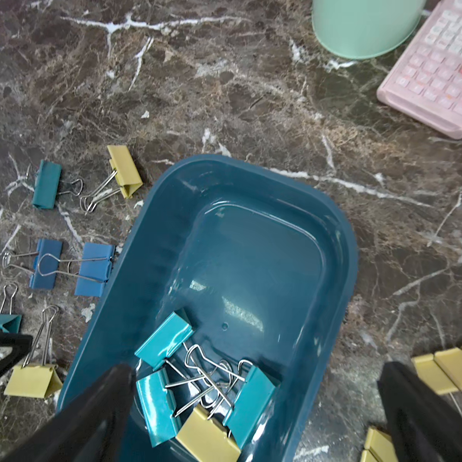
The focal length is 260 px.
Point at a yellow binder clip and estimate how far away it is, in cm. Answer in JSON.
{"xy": [33, 380], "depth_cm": 25.5}
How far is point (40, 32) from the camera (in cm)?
37.4
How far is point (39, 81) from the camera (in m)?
0.356
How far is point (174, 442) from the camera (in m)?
0.226
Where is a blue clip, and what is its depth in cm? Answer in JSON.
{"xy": [174, 331], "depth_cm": 23.0}
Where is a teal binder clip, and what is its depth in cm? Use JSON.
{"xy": [256, 392], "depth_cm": 20.5}
